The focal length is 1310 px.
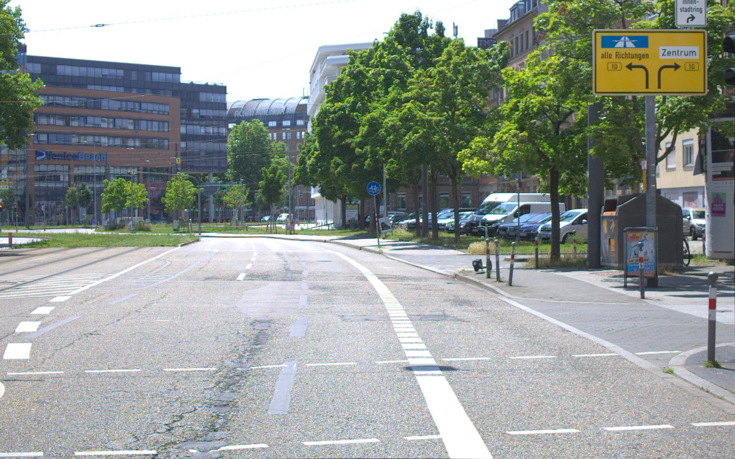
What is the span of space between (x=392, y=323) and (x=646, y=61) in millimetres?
9758

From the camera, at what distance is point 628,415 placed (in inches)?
388

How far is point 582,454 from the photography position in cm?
833

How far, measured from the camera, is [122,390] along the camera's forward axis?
36.7ft

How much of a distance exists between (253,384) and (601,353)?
428 centimetres

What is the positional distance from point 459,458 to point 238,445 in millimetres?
1540

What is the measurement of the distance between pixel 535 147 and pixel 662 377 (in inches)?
843

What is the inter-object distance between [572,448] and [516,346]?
611cm

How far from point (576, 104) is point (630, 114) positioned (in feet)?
9.48

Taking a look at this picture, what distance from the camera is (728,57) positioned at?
2909 cm

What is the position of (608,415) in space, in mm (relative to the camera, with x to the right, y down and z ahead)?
(1812, 1412, 9763)

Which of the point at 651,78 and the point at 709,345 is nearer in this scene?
the point at 709,345

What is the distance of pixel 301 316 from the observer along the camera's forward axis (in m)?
19.2

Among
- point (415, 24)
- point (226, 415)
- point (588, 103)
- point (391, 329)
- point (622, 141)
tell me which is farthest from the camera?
point (415, 24)

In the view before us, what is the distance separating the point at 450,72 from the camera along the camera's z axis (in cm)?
5454

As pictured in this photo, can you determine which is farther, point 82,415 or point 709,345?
point 709,345

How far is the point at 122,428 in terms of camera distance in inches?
368

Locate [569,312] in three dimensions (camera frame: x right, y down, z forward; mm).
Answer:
(3183, 1351, 20372)

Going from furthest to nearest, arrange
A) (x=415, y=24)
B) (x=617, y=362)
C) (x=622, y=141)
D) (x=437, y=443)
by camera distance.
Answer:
(x=415, y=24)
(x=622, y=141)
(x=617, y=362)
(x=437, y=443)

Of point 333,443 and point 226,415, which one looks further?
point 226,415

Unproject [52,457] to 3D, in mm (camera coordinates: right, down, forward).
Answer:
(-1952, 1443, 8193)

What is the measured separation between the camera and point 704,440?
873cm

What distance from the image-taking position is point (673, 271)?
28854 millimetres
